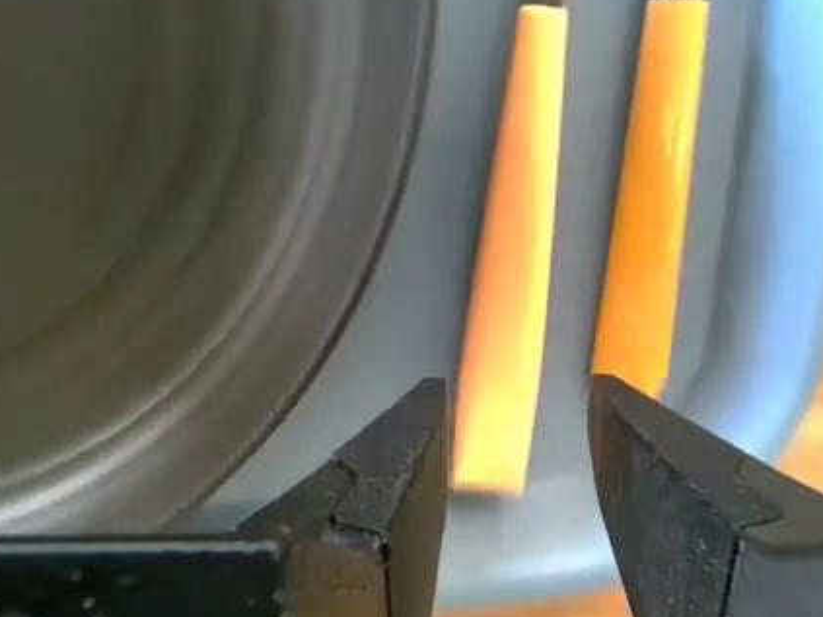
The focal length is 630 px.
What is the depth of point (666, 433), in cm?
8.2
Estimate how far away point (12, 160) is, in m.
0.124
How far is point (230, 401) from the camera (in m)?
0.146
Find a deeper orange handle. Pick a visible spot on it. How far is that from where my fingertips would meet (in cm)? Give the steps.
Where the fingertips would meet: pixel (527, 402), depth ≈ 10.9 cm
Deeper orange handle: pixel (502, 343), depth ≈ 14.4 cm
Ahead = object depth - fingertip depth = 14.4 - 10.9 = 3.5 cm
Right of the fingertips ≈ -0.2 cm
Down from the fingertips ≈ -0.7 cm
Total distance = sqrt(ahead^2 + right^2 + down^2) = sqrt(3.5^2 + (-0.2)^2 + (-0.7)^2) = 3.6 cm
